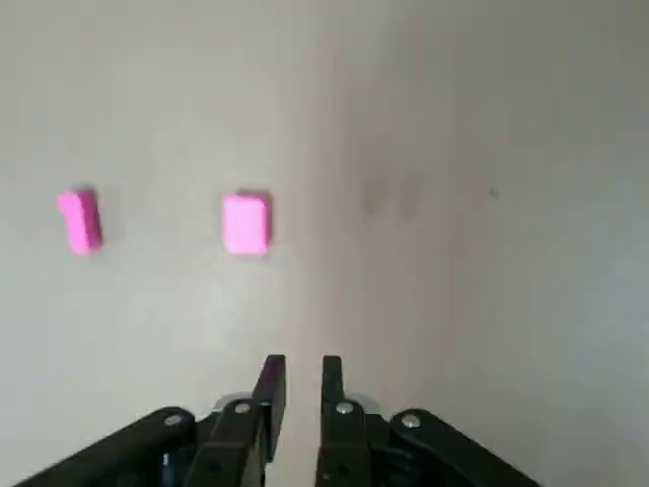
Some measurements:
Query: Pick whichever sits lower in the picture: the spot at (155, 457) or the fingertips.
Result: the spot at (155, 457)
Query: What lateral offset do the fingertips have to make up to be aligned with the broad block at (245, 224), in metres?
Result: left: 0.041
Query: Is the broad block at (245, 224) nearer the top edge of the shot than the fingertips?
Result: yes
